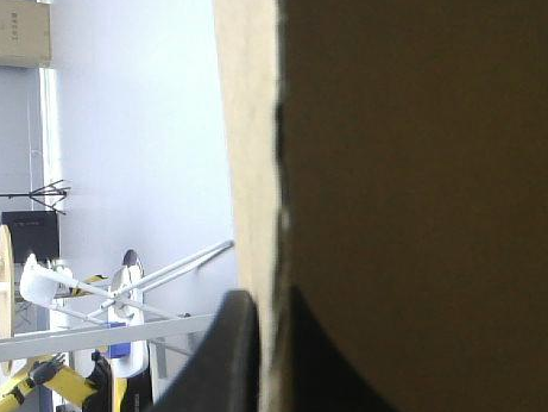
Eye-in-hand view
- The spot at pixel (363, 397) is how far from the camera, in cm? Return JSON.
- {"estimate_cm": 7.9}
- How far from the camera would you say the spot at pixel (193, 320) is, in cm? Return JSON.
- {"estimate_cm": 188.7}
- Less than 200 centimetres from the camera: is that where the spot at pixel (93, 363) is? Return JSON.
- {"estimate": false}
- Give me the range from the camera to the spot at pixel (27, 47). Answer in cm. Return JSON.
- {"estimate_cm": 431.0}
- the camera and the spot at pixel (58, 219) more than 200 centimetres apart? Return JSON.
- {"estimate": true}
